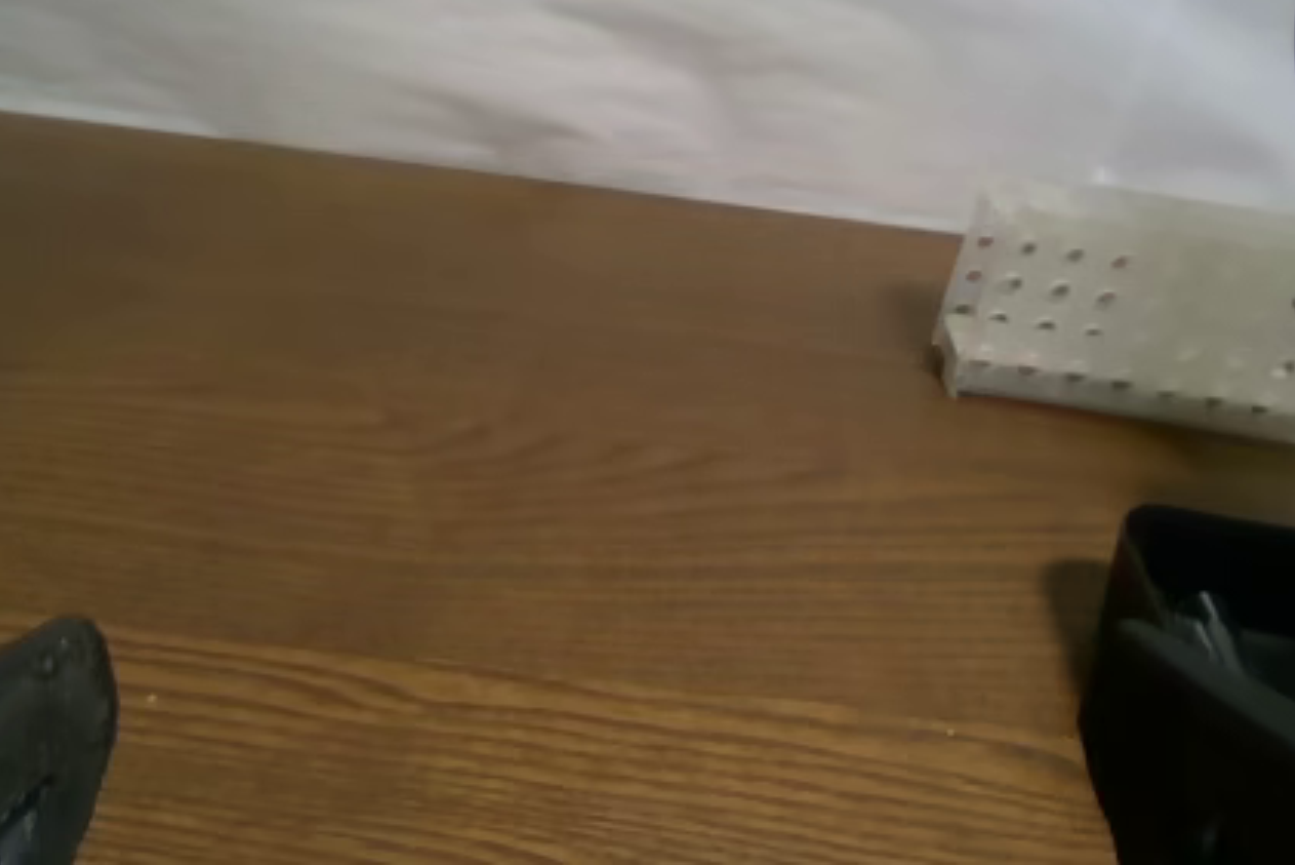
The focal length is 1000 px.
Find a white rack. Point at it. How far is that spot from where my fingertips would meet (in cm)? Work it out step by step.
Where the fingertips would meet: pixel (593, 683), depth ≈ 9.6 cm
White rack: pixel (1139, 309), depth ≈ 45.2 cm
Ahead = object depth - fingertip depth = 45.2 - 9.6 = 35.6 cm
Right of the fingertips ≈ 25.0 cm
Down from the fingertips ≈ -3.8 cm
Total distance = sqrt(ahead^2 + right^2 + down^2) = sqrt(35.6^2 + 25.0^2 + (-3.8)^2) = 43.7 cm
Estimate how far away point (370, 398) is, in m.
0.426
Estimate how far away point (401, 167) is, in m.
0.641
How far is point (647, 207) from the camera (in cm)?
63.0
